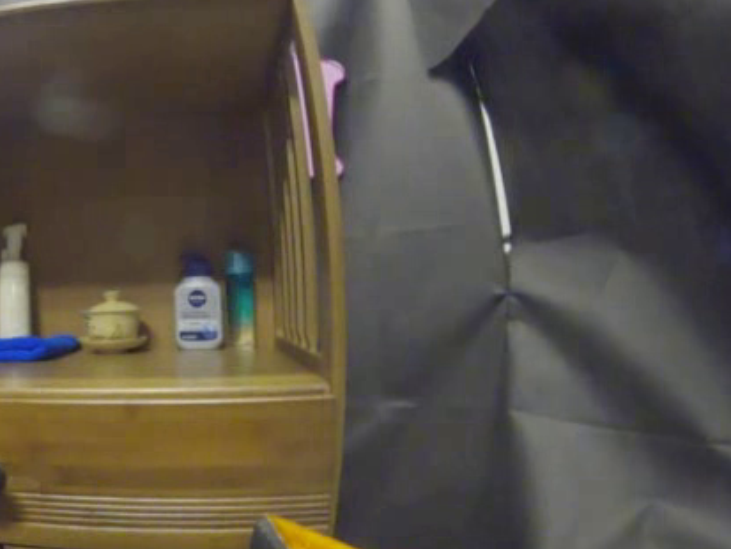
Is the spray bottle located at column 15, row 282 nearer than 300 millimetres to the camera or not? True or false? False.
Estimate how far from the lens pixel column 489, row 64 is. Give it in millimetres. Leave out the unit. 1068
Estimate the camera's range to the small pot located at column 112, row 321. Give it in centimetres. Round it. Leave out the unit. 64
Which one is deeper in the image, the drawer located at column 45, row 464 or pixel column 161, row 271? pixel column 161, row 271
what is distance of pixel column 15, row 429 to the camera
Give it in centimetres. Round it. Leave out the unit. 35
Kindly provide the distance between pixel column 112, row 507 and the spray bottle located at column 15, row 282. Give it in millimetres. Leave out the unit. 424
